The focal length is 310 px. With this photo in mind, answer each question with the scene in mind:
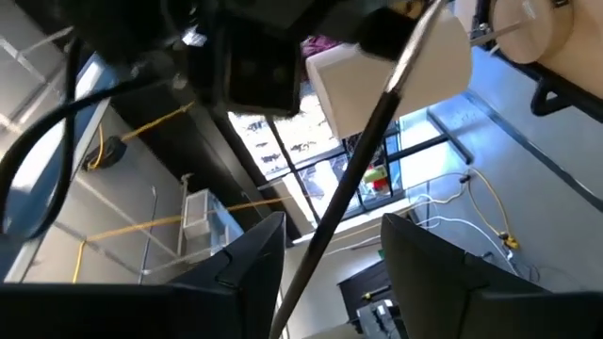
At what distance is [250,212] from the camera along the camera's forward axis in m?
4.606

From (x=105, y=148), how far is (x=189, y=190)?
1.371m

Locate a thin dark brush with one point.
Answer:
(353, 179)

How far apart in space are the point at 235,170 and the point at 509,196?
9.965 feet

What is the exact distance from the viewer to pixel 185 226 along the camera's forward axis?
3489 mm

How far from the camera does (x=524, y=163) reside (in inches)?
80.28

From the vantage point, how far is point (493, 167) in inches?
95.23

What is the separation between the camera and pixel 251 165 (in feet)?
13.711

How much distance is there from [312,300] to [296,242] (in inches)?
40.81

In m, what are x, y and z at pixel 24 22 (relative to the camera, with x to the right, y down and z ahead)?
(-2.297, -1.234, 2.482)

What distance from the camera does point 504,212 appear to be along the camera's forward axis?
2488 mm

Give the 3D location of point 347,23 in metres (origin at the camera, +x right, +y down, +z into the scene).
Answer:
(0.019, -0.068, 0.138)

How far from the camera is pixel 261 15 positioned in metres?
0.125

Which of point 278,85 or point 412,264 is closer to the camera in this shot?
point 412,264

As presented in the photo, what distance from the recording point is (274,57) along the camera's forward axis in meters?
0.161

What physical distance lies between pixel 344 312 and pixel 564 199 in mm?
3739

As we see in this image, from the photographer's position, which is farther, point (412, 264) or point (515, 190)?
point (515, 190)

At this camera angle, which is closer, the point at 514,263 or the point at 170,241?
the point at 514,263
